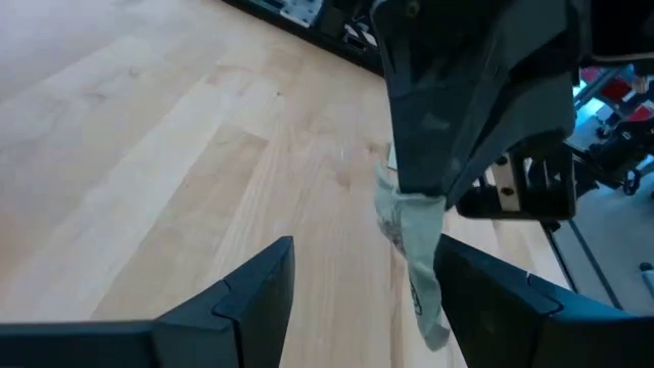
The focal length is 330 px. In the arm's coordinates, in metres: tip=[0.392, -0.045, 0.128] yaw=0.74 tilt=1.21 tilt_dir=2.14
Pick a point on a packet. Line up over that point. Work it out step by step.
Packet: pixel (410, 240)
Going straight down, the gripper lands at: (360, 245)
Gap right in the picture ≈ 0.005 m
Gap up in the picture ≈ -0.011 m
Picture right, in the arm's axes = (cos(yaw), sin(yaw)) = (cos(0.74), sin(0.74)) = (0.738, 0.674)
Picture up, in the arm's axes = (-sin(yaw), cos(yaw)) = (-0.674, 0.738)
Move = gap right × picture right + gap up × picture up = 0.005 × (0.738, 0.674) + (-0.011) × (-0.674, 0.738) = (0.011, -0.005) m
Target = tip + move = (0.392, -0.045) + (0.011, -0.005) = (0.403, -0.050) m
Length of the move = √(0.011² + (-0.005)²) = 0.012 m
Lined up before the move (within 0.02 m)? 0.012 < 0.02, so yes
